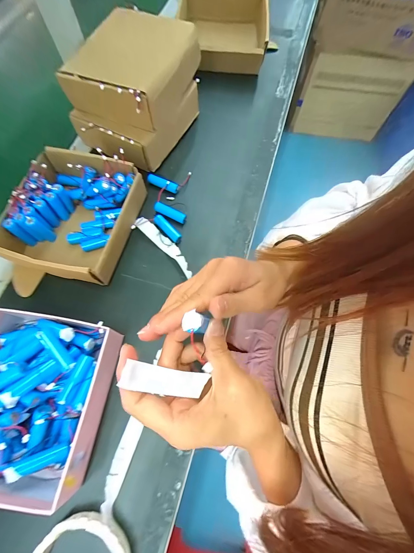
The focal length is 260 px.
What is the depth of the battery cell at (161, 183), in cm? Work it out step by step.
Endpoints: (147, 177), (178, 190)
Physical size ≈ 5.4 cm
Apparent size = √((178 - 147)² + (190 - 177)²) = 34 px
Distance from the camera = focal length × physical size / apparent size = 260 × 5.4 / 34 = 41.3 cm
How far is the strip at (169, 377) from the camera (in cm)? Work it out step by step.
Endpoints: (121, 373), (204, 388)
Physical size ≈ 6.0 cm
Apparent size = √((204 - 121)² + (388 - 373)²) = 84 px
Distance from the camera = focal length × physical size / apparent size = 260 × 6.0 / 84 = 18.6 cm
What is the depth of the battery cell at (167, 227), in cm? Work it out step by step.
Endpoints: (154, 216), (179, 241)
Physical size ≈ 5.2 cm
Apparent size = √((179 - 154)² + (241 - 216)²) = 35 px
Distance from the camera = focal length × physical size / apparent size = 260 × 5.2 / 35 = 38.6 cm
